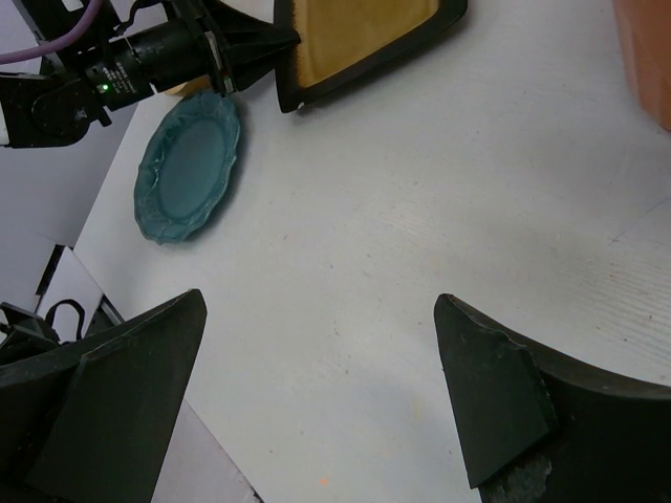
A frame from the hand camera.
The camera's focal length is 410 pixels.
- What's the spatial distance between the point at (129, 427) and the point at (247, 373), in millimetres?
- Estimated: 295mm.
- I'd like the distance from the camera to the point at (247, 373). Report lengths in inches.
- 15.1in, roughly.
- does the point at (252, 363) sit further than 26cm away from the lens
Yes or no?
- Yes
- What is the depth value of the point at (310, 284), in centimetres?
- It's 36.3cm away.
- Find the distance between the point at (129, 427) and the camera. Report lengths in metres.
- 0.097m, roughly.
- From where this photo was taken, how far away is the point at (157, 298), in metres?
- Depth: 0.504m.
